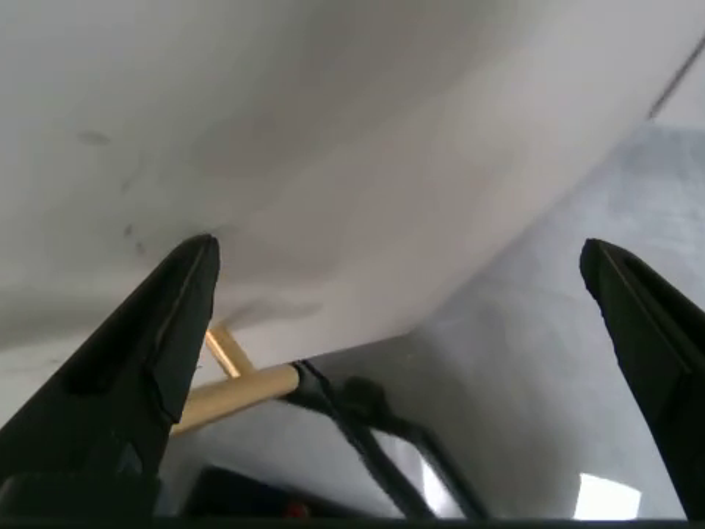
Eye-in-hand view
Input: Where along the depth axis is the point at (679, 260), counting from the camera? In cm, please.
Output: That's 63.8 cm.
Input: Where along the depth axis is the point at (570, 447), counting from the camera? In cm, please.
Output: That's 65.7 cm.
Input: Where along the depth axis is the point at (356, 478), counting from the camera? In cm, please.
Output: That's 51.0 cm.
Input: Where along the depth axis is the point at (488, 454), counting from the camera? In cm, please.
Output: That's 69.5 cm.
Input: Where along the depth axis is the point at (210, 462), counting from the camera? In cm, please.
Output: That's 57.2 cm.
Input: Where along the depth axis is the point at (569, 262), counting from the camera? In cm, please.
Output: That's 68.4 cm.
